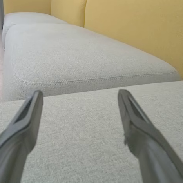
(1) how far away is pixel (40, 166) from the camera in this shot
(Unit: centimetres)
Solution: 17.2 cm.
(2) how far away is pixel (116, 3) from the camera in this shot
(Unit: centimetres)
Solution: 108.6 cm.
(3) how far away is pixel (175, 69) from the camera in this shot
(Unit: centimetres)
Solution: 68.6 cm.
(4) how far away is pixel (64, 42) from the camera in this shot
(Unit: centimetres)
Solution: 72.6 cm.
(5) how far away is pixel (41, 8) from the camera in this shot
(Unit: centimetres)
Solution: 243.3 cm.
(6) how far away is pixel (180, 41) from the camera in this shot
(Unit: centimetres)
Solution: 70.7 cm.
